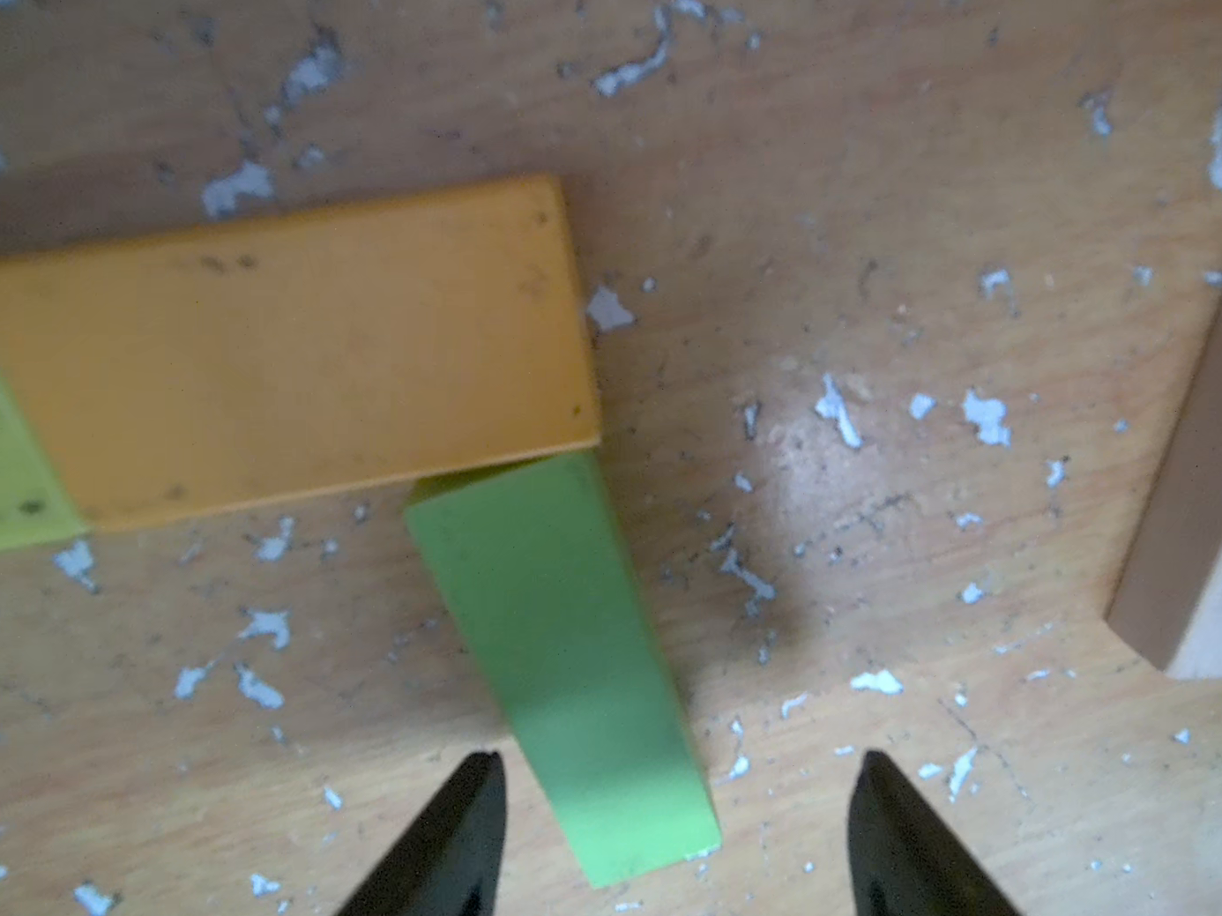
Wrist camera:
Input: Determine whether the green block located at 569,662 is wider than 1.8 inches. Answer yes or no.
Output: No
Input: how far is the orange block located at 284,351 from the green block located at 569,662 in real life
(Unit: inches) Round it.
Output: 2 inches
Input: How far back from the lens is the green block located at 569,662? (Unit: inches) Round it.
Output: 3 inches
